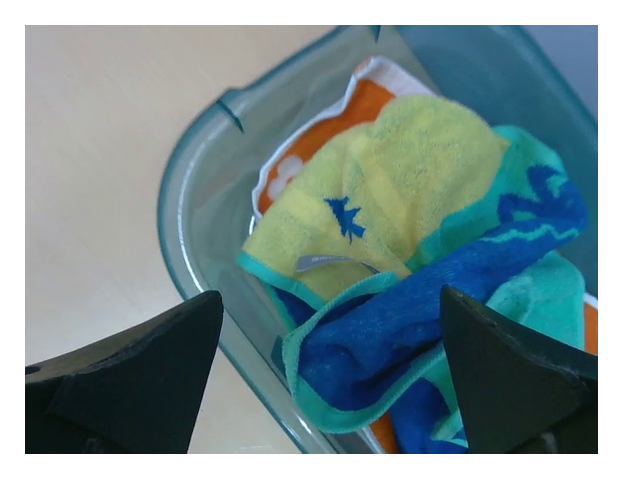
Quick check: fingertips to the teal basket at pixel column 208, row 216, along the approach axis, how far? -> Approx. 7.2 cm
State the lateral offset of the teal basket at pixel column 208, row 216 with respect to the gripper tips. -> 6.9 cm to the left
